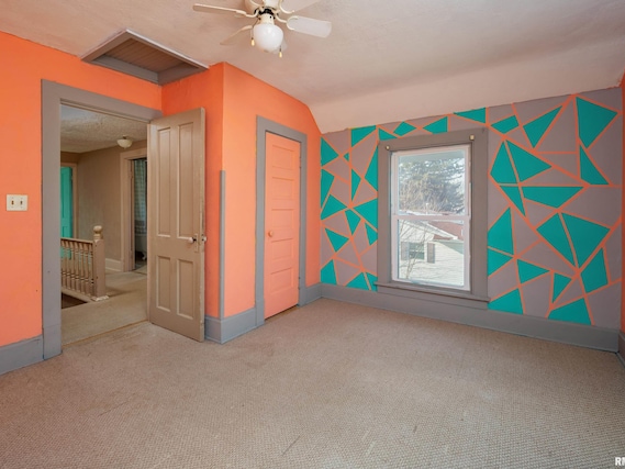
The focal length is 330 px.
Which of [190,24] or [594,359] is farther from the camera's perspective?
[594,359]

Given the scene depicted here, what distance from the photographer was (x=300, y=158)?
13.1 ft

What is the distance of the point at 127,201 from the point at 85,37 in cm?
435

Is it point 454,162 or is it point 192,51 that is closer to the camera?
point 192,51

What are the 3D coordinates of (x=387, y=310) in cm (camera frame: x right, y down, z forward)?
(88, 90, 394)

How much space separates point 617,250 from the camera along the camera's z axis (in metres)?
2.89

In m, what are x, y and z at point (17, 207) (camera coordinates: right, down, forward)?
(-2.18, -0.20, 2.33)

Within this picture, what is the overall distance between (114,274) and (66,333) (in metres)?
3.32

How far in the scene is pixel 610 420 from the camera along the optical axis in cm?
192

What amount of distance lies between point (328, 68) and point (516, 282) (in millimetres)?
2728

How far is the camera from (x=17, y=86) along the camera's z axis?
2310 millimetres

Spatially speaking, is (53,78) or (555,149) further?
(555,149)

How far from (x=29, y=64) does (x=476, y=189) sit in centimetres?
401

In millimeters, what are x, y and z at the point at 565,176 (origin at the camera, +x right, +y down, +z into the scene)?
(2269, -523, 3068)

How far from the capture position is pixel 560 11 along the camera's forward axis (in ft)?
7.27

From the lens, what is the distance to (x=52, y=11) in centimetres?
207

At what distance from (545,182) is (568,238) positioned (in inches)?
21.5

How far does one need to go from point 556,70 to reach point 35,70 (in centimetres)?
420

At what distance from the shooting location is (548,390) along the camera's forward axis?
2.24 meters

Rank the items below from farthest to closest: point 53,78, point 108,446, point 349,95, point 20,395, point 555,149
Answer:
1. point 349,95
2. point 555,149
3. point 53,78
4. point 20,395
5. point 108,446

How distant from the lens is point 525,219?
325 cm

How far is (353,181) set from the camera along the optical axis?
4.18 metres

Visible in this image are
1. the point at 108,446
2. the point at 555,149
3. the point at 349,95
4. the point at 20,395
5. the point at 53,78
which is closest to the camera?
the point at 108,446
